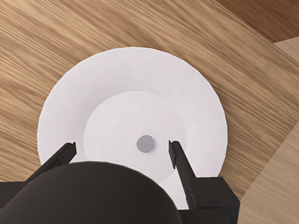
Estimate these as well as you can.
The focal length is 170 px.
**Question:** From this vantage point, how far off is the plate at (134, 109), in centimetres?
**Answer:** Around 22.3 centimetres.

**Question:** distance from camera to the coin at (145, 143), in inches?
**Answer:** Around 9.1 inches.

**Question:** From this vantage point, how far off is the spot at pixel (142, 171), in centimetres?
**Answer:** Around 24.0 centimetres.

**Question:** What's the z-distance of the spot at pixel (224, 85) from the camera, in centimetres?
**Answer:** Around 23.1 centimetres.

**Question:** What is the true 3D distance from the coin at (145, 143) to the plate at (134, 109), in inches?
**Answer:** Around 1.9 inches.

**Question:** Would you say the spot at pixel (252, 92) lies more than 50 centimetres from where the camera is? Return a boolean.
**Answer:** False

